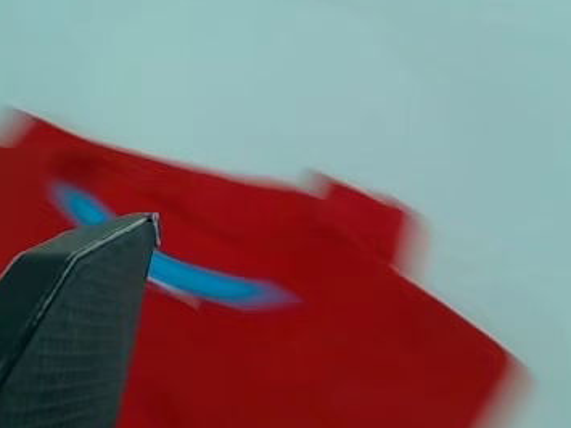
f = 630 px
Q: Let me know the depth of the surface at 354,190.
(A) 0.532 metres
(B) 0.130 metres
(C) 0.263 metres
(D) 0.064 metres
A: (C) 0.263 metres
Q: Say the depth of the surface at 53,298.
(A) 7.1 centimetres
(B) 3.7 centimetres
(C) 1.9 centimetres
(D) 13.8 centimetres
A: (A) 7.1 centimetres
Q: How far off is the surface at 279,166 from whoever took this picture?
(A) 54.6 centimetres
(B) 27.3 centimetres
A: (B) 27.3 centimetres
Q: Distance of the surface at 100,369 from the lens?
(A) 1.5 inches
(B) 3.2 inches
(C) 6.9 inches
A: (B) 3.2 inches
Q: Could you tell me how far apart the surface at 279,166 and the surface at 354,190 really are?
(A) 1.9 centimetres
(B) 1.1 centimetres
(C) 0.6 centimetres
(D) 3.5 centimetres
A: (D) 3.5 centimetres
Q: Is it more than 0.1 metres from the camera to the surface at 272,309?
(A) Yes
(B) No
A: (A) Yes
